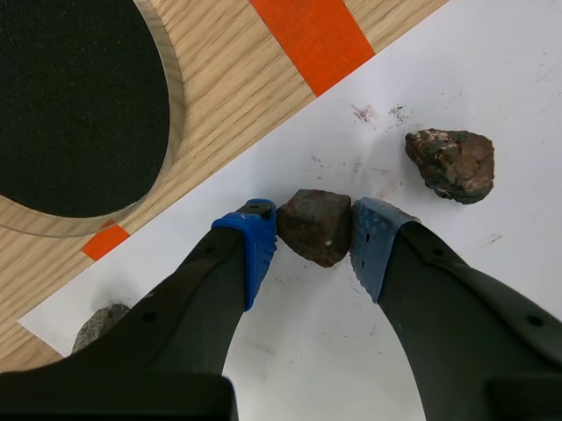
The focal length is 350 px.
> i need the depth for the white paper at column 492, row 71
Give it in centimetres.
about 9.6 cm
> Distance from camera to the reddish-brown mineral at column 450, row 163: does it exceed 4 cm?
yes
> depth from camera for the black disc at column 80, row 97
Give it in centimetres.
about 10.3 cm
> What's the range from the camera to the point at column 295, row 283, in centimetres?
about 13.0 cm
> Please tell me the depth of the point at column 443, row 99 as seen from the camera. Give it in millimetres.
about 100 mm
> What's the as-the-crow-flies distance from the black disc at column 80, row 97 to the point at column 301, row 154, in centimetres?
about 6.9 cm
